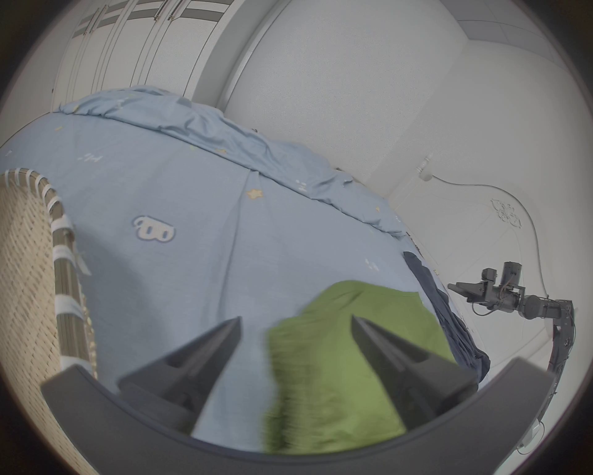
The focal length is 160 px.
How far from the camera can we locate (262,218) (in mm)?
257

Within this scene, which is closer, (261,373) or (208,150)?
(261,373)

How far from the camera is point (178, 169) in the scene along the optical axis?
0.745 ft

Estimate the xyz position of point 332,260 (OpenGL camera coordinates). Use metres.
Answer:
(0.063, -0.040, -0.277)

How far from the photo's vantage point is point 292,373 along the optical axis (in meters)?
0.114

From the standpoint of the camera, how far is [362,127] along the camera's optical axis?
122.5 centimetres

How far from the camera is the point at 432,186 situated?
875 millimetres

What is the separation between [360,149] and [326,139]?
1.189ft

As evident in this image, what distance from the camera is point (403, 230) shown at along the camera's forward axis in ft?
2.334

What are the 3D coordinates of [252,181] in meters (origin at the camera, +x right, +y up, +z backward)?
(-0.095, 0.122, -0.332)

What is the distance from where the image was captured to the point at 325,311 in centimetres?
17.9

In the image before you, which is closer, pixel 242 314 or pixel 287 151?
pixel 242 314

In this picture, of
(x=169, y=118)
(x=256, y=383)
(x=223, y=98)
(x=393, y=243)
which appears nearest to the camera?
(x=256, y=383)

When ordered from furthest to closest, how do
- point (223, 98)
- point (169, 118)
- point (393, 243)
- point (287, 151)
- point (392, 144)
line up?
point (392, 144), point (223, 98), point (393, 243), point (287, 151), point (169, 118)

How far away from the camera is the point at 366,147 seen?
135.5 cm

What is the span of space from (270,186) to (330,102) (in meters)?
1.265

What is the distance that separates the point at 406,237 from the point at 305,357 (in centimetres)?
102.2

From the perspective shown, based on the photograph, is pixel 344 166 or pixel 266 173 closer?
pixel 266 173

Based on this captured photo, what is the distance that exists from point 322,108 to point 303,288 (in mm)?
1462

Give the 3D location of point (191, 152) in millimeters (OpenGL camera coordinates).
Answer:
(-233, 190, -291)

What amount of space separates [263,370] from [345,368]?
3.27 inches

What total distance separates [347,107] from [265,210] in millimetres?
1428

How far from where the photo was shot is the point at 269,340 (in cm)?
13.0
